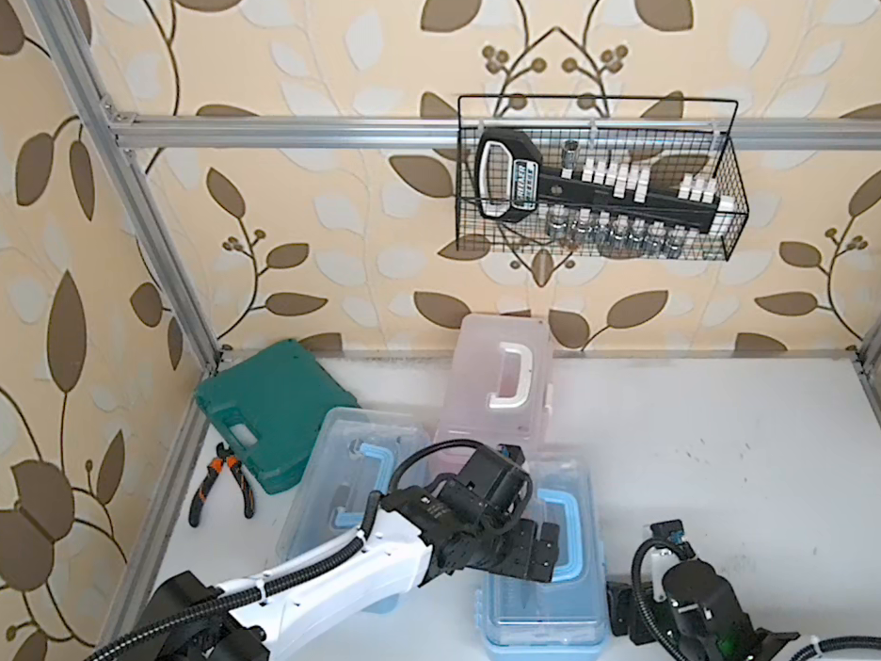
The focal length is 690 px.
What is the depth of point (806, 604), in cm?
93.1
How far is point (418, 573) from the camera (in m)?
0.589
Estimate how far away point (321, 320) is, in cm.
120.3
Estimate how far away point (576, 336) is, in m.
1.237
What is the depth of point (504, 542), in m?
0.745
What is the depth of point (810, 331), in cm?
121.9
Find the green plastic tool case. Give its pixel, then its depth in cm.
(282, 395), 111.2 cm
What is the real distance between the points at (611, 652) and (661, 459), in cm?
34.0
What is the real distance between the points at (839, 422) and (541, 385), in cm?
50.5
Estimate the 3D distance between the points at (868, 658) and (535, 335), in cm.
67.9
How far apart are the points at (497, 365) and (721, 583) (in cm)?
48.9
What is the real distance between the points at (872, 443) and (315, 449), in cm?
86.7
